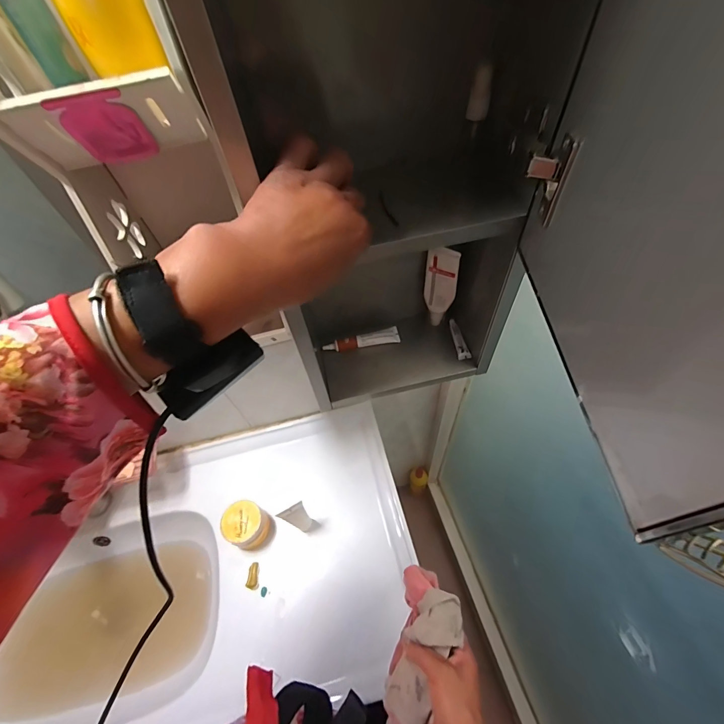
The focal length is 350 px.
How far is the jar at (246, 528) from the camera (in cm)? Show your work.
Edge pixels: (220, 525), (272, 525)
Real span ≈ 9.4 cm
Span in pixels = 272 − 220 = 52 px
Depth = focal length × real span / span in pixels = 350 × 9.4 / 52 = 63.3 cm
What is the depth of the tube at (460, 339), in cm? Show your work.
Edge pixels: (452, 319), (464, 360)
Real span ≈ 6.6 cm
Span in pixels = √((464 − 452)² + (360 − 319)²) = 43 px
Depth = focal length × real span / span in pixels = 350 × 6.6 / 43 = 53.7 cm
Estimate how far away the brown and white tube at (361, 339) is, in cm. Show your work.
Edge pixels: (323, 350), (398, 332)
Real span ≈ 12.1 cm
Span in pixels = √((398 − 323)² + (350 − 332)²) = 77 px
Depth = focal length × real span / span in pixels = 350 × 12.1 / 77 = 55.0 cm
